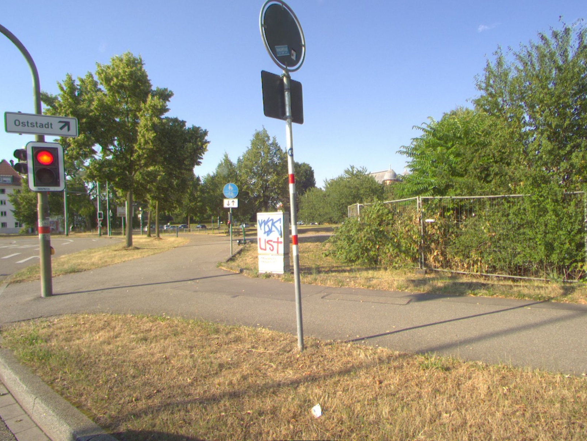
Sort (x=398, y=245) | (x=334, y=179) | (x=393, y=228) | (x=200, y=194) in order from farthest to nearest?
1. (x=334, y=179)
2. (x=200, y=194)
3. (x=393, y=228)
4. (x=398, y=245)

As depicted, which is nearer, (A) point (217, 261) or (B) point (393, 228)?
(B) point (393, 228)

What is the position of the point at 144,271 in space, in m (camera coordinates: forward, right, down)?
(10.95, -4.46, 1.49)

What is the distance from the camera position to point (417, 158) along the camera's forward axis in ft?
35.1

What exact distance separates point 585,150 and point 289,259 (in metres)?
6.91

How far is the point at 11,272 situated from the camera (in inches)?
489

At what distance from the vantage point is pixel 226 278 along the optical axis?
9.07 m

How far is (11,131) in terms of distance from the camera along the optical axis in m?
7.57

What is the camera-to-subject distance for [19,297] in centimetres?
785

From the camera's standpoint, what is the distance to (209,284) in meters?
8.20

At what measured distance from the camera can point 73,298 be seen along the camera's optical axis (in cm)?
752

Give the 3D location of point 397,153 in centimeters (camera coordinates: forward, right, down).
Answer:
(1209, 350, -218)

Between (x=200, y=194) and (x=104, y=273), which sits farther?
(x=200, y=194)

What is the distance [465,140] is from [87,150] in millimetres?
15421

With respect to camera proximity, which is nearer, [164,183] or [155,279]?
[155,279]

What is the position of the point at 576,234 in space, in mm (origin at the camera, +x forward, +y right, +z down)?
(6836, 5496, 266)

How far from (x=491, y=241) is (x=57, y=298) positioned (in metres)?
9.56

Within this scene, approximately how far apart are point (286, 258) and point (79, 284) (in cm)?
523

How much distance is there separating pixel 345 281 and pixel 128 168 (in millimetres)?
15216

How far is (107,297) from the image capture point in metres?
7.39

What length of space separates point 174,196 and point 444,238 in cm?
2311

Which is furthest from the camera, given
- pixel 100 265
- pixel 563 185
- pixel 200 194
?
pixel 200 194

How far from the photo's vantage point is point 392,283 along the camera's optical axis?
23.8 feet
